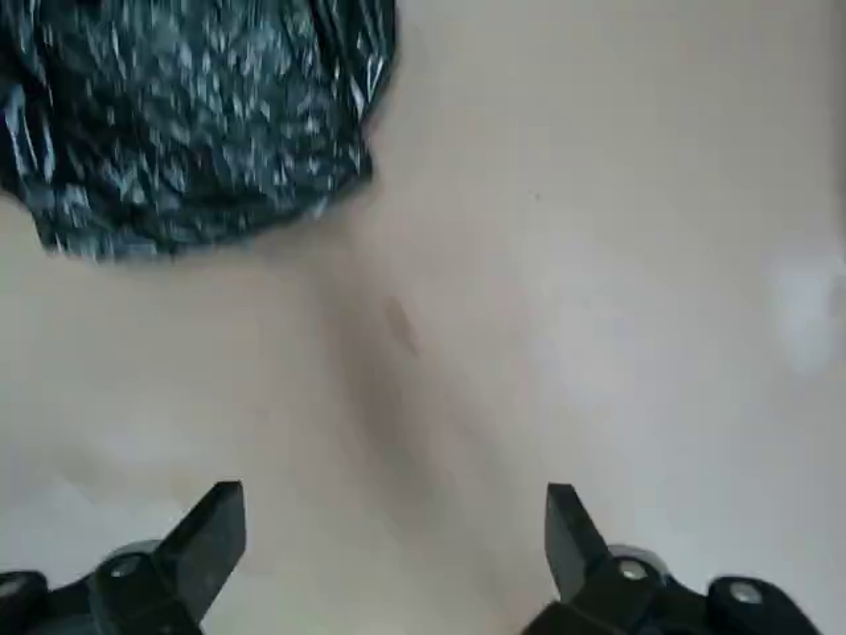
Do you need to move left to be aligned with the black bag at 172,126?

yep

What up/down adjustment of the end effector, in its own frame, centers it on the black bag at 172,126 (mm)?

up 191 millimeters

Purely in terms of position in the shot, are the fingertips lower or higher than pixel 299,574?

higher

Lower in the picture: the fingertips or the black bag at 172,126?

the fingertips

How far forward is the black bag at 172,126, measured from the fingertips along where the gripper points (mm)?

333 millimeters

